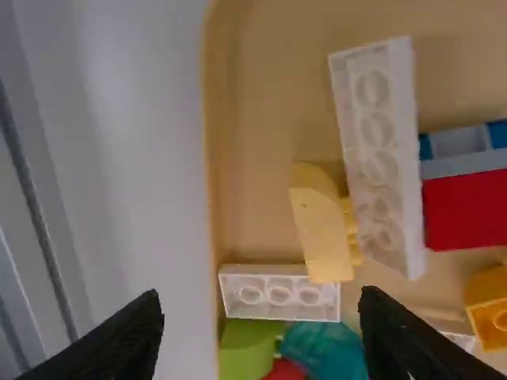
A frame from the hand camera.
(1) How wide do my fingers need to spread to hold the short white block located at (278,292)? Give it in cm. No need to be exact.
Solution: About 3cm
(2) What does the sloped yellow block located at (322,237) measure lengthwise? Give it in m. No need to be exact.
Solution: About 0.06m
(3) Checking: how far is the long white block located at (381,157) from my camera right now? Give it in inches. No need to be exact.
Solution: About 5in
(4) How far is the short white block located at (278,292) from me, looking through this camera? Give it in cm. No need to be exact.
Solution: About 17cm
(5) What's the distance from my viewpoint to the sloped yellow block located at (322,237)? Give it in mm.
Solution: About 133mm
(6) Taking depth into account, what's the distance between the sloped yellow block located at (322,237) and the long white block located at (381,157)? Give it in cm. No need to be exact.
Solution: About 4cm
